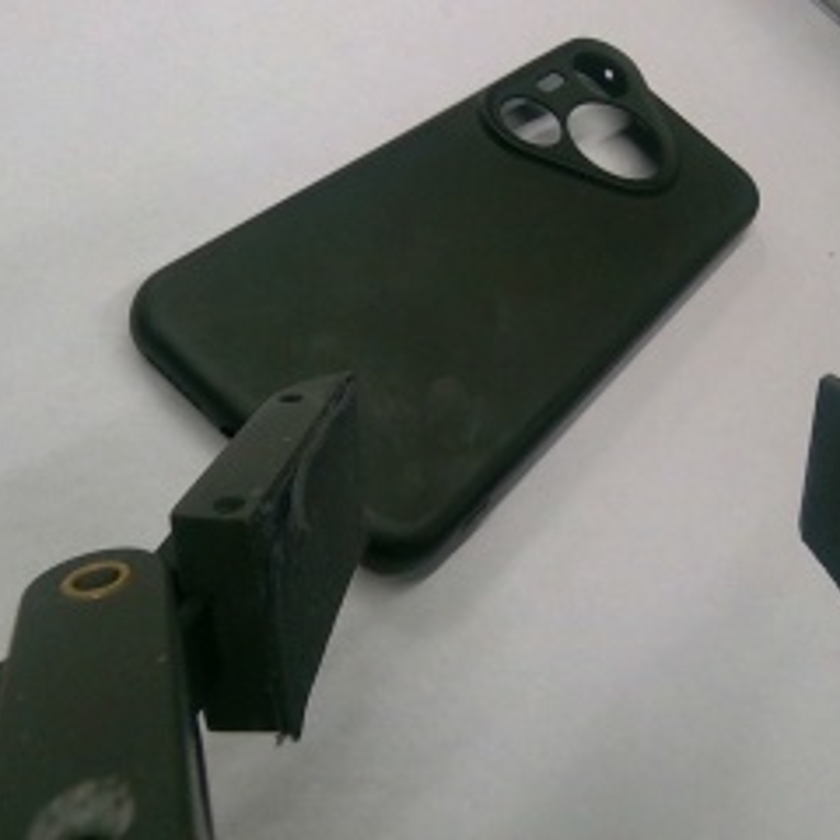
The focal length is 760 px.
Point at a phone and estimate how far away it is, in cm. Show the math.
Position in the image: (467, 271)
Edge pixels: (340, 168), (586, 392)
Apparent size = sqrt((586 - 340)^2 + (392 - 168)^2) = 333 px
Physical size: about 7.7 cm
Depth = focal length * physical size / apparent size = 760 * 7.7 / 333 = 17.6 cm
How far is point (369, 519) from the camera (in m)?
0.14
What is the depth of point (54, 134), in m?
0.17
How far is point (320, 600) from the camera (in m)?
0.09
